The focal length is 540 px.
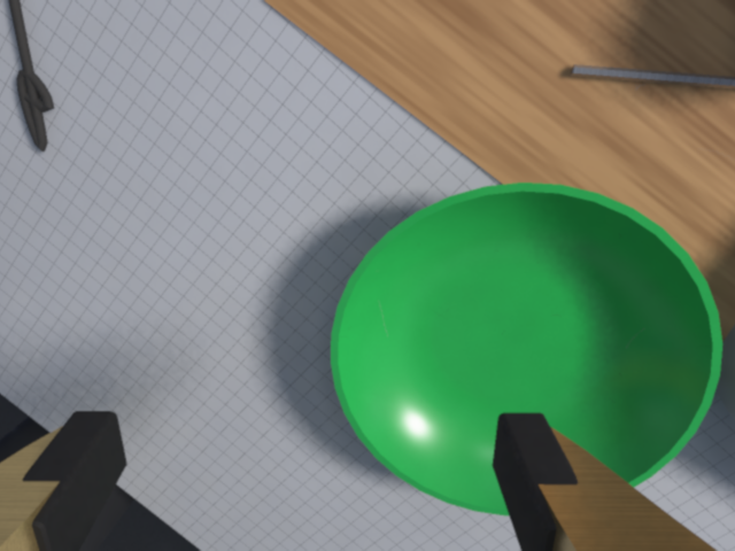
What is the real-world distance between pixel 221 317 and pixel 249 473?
0.089 meters

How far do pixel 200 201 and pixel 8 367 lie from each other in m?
0.150

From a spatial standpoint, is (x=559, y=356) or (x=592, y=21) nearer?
(x=592, y=21)

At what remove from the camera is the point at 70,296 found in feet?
0.839

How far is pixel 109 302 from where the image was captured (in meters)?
0.254

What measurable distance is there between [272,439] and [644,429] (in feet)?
0.545

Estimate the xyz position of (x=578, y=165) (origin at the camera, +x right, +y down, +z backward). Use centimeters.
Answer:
(7.8, -4.1, -20.5)

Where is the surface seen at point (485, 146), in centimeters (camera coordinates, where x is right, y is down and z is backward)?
(4.4, -4.9, -20.7)

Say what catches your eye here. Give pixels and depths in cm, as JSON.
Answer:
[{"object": "bowl", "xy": [524, 336], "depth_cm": 22.6}]

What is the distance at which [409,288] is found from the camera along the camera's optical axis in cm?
22.2

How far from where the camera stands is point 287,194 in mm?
224

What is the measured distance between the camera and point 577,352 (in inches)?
8.89

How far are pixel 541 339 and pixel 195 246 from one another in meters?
0.155

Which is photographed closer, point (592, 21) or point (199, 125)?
point (592, 21)

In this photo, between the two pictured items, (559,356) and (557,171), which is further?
(559,356)

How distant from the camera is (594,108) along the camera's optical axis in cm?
19.8

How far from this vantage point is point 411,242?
204mm

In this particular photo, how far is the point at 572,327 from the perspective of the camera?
222mm
